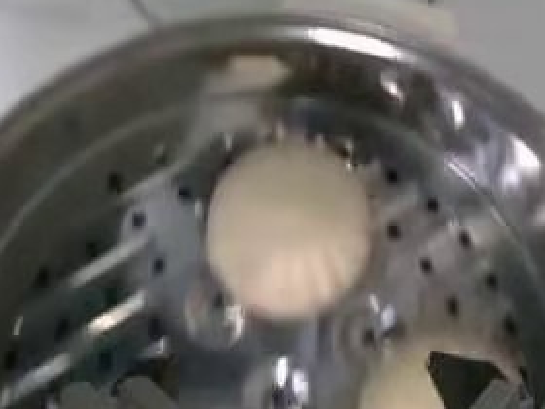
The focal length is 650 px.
<question>What's the spatial distance between the point at (374,378) and the point at (425,283)? Answer in centimeters.</question>
<answer>~5.4 centimeters</answer>
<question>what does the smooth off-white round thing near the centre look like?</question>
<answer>It looks like a plain bun or a ball of dough.</answer>
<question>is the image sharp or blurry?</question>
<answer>Blurry, low detail</answer>
<question>What distance separates the point at (339,213) from the baozi seen at (287,228)? Answer in centimeters.</question>
<answer>Best guess: 2.4 centimeters.</answer>
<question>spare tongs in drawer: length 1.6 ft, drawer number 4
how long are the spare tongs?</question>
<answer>The spare tongs are 1.6 ft long.</answer>
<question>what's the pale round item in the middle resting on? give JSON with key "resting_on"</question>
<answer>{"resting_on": "shiny metal surface with holes"}</answer>
<question>Given the point at (145,8) and the baozi seen at (287,228), return the one closer to the camera.</question>
<answer>Going with the baozi seen at (287,228).</answer>
